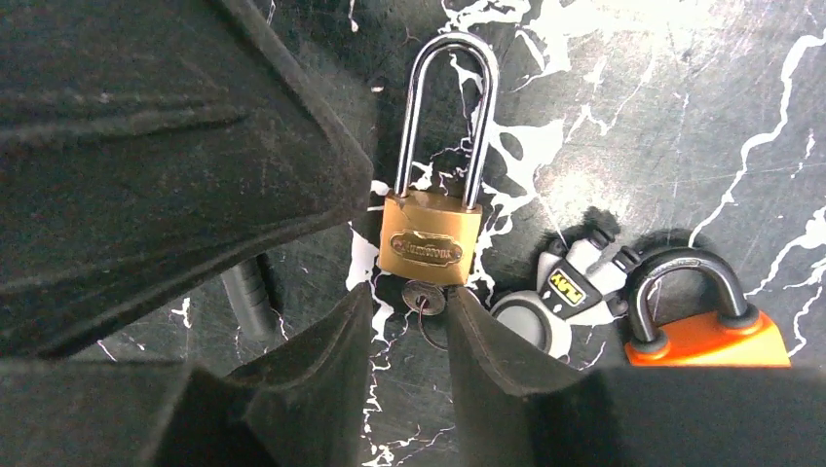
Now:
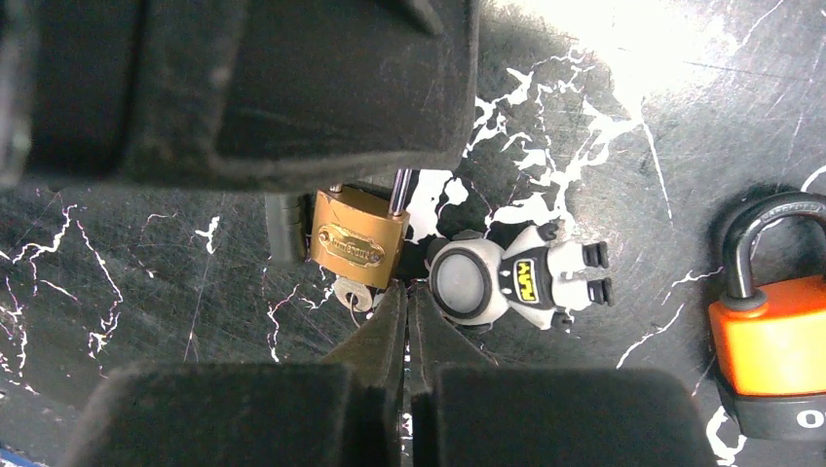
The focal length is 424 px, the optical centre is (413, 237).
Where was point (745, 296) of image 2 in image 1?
[650, 339]
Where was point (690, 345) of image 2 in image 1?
hidden
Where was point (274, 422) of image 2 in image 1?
on the gripper
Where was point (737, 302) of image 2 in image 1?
[644, 345]
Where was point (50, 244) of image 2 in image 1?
hidden
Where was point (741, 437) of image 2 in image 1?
hidden
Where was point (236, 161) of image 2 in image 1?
moved
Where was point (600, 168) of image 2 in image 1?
[508, 237]
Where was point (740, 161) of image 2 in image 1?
[631, 221]
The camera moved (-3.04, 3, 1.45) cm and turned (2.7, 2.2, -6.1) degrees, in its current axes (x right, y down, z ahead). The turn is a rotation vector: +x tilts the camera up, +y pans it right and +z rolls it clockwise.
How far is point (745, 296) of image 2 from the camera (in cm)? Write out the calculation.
In image 1: (650, 339)
Lens distortion: small
With the camera's turn undone = (650, 339) rotated by (-2.7, -2.2, 6.1) degrees = (619, 382)
Disparity in x = 619 − 745 = -126 px
Pixels from centre = 619 − 413 = 206 px
Depth = (focal length × move right − pixels from centre × move ahead) ÷ disparity = (424 × (-3.04) − 206 × 1.45) ÷ (-126) = (-1288.96 − 298.7) ÷ (-126) = -1587.66 ÷ (-126) = 12.6 cm
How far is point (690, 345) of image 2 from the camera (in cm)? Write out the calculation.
In image 1: hidden, so can't triangulate
Depth ≈ 14.4 cm
